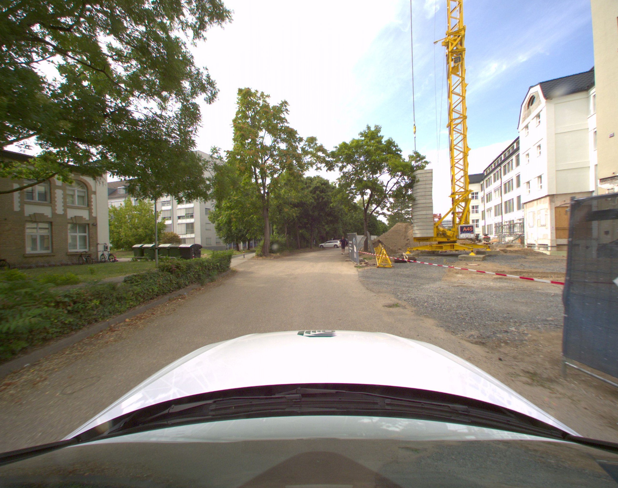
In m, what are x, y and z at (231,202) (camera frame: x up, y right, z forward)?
(3.25, -6.71, 19.06)

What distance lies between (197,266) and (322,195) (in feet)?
78.9

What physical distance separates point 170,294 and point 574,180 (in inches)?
1562

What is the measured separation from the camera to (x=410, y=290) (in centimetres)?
731

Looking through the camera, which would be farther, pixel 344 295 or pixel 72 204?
pixel 72 204

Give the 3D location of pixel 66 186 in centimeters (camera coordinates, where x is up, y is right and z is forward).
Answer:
(433, -1932, 1809)

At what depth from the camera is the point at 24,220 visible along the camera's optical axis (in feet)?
52.5

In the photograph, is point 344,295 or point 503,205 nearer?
point 344,295

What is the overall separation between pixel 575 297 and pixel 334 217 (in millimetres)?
31867

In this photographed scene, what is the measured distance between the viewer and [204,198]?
9987 mm

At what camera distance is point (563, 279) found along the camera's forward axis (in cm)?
262

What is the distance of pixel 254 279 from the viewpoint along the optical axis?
9.25m

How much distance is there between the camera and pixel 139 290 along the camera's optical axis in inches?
201

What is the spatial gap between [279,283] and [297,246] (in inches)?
1057

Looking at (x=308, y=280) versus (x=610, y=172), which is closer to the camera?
(x=308, y=280)

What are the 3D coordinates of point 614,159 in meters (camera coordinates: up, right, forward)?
(5.84, 21.48, 16.50)

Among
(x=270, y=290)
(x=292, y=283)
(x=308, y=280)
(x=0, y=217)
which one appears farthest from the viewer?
(x=0, y=217)

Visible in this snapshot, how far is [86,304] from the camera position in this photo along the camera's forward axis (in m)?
3.82

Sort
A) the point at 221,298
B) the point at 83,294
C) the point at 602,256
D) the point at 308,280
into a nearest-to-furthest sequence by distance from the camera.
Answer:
1. the point at 602,256
2. the point at 83,294
3. the point at 221,298
4. the point at 308,280

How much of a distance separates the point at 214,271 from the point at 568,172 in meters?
38.2

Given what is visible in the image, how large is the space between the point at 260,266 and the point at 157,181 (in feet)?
29.2

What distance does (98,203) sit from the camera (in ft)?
64.8

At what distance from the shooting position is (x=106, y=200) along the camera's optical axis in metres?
20.3
